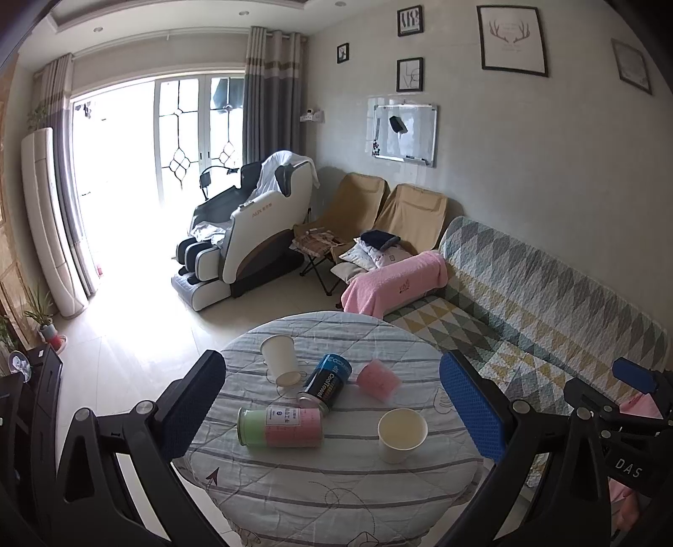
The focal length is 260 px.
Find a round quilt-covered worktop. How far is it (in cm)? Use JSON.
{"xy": [337, 497], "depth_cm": 28.2}
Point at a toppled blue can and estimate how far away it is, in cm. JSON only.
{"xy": [328, 381], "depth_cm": 42.8}
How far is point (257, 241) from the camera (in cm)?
189.4
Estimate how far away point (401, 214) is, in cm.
174.9
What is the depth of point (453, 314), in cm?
126.1
